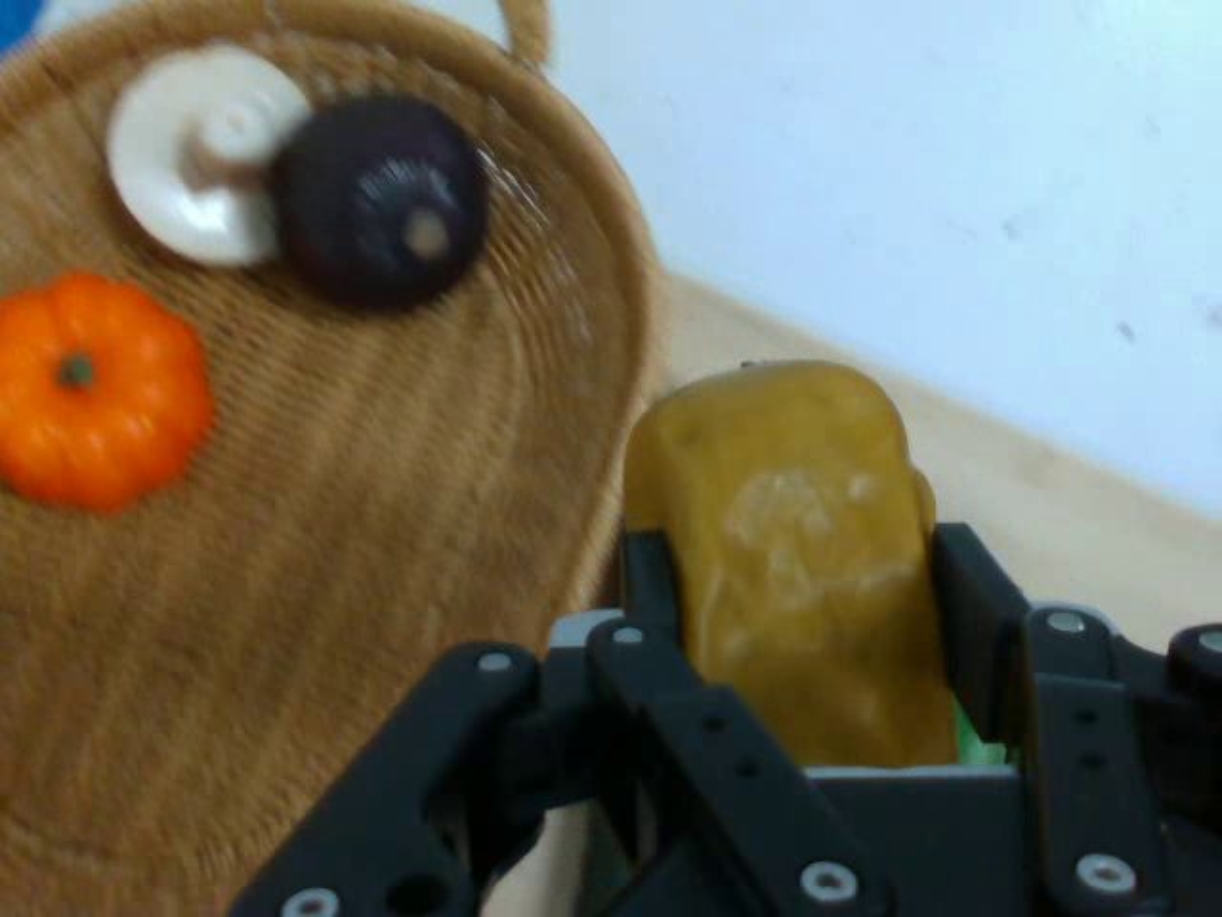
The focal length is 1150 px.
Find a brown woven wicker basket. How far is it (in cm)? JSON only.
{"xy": [401, 495], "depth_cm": 43.5}
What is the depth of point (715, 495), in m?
0.182
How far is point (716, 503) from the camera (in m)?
0.181
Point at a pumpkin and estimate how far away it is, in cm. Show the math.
Location: (104, 373)
Endpoints: (106, 281), (106, 511)
Apparent span = 511 - 281 = 230 px
Real span ≈ 7.9 cm
Distance from the camera = focal length · real span / apparent span = 1150 · 7.9 / 230 = 39.5 cm
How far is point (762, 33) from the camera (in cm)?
54.1
